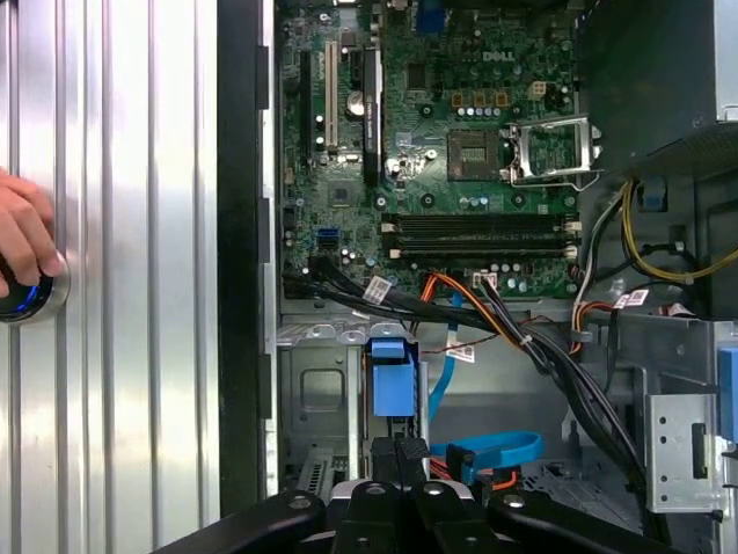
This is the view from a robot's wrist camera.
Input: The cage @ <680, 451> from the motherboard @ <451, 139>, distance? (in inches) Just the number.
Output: 10.5
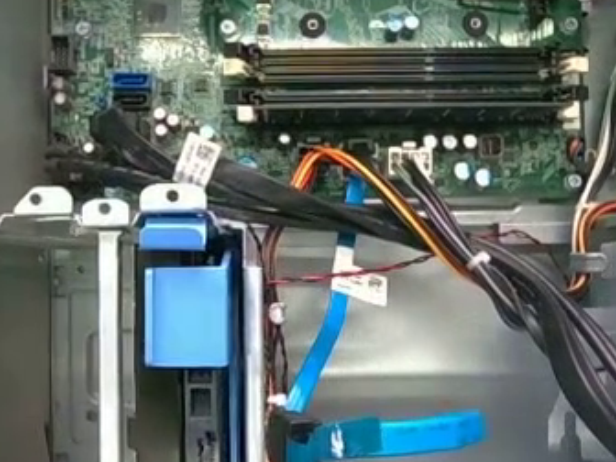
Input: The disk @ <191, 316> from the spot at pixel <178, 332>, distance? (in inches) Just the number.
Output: 0.2
